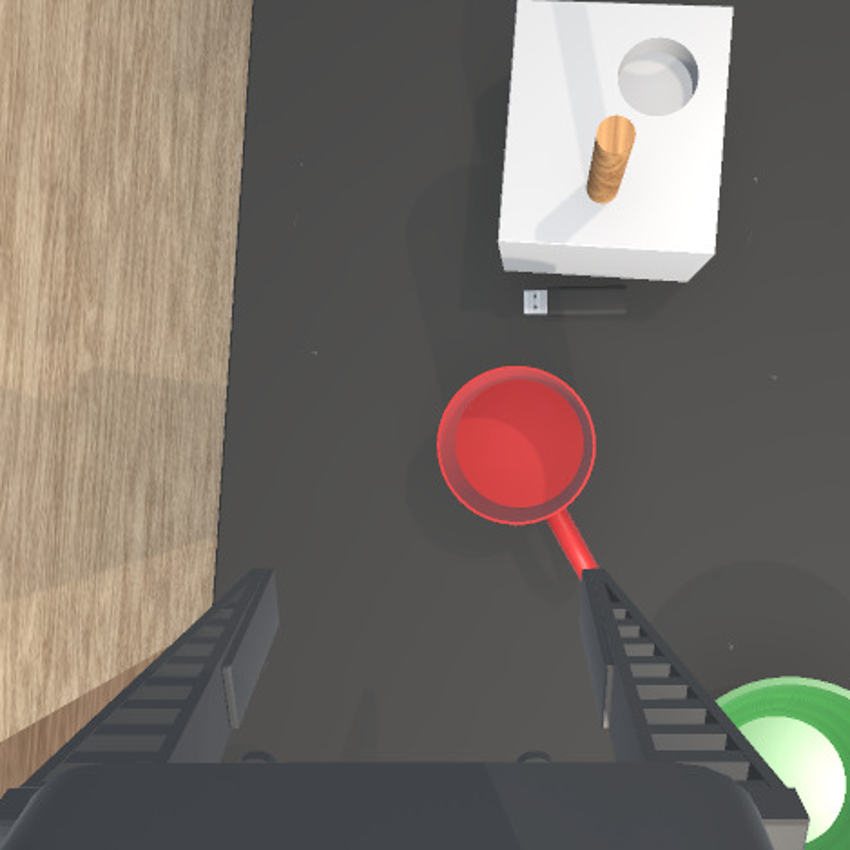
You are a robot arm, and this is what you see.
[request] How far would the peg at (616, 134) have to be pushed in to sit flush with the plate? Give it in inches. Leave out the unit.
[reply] 2.4
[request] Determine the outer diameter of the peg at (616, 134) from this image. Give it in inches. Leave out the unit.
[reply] 0.6
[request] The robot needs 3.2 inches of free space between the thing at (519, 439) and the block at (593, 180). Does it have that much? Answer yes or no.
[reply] no
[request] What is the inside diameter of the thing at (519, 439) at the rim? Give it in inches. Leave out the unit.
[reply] 2.7
